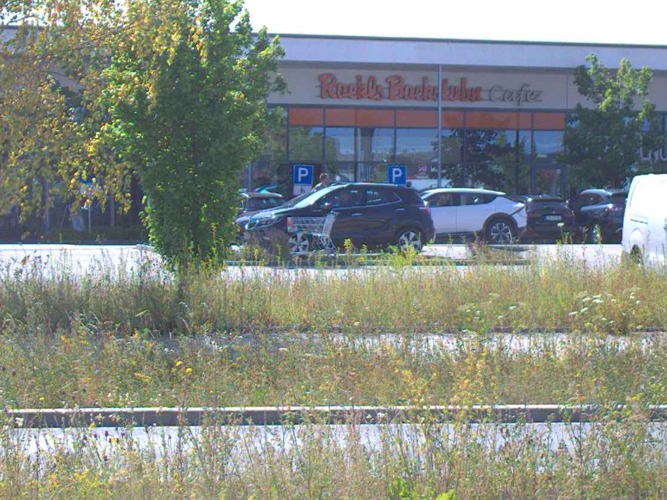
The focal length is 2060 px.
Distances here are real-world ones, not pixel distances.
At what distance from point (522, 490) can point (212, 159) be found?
1881 cm

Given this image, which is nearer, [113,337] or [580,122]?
[113,337]

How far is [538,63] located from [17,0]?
48969mm

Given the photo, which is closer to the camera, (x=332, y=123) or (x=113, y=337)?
(x=113, y=337)

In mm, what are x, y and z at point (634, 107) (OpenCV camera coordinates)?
(9635, -4526, 65857)

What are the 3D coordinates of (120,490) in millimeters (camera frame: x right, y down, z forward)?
(-785, 882, 7586)

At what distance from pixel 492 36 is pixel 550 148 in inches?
273

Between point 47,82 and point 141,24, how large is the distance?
131 centimetres

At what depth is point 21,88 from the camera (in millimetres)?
21002

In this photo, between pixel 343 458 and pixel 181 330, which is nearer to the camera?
pixel 343 458

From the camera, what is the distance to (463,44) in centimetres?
6634

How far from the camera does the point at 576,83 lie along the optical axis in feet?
238

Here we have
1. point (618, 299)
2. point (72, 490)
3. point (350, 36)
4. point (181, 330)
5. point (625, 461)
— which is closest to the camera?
point (72, 490)

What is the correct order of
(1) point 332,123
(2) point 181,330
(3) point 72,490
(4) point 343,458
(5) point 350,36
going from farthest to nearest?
(1) point 332,123
(5) point 350,36
(2) point 181,330
(4) point 343,458
(3) point 72,490

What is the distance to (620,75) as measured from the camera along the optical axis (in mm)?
66449

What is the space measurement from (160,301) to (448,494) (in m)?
11.2

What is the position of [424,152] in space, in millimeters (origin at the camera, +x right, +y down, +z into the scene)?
(2853, -3025, 64287)

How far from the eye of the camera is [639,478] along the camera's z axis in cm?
846

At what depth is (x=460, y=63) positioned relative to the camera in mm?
66542

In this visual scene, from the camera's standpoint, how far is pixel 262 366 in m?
14.9

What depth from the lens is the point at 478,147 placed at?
77.1 meters

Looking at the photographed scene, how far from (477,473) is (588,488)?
1.50 ft

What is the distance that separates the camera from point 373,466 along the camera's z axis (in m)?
8.16
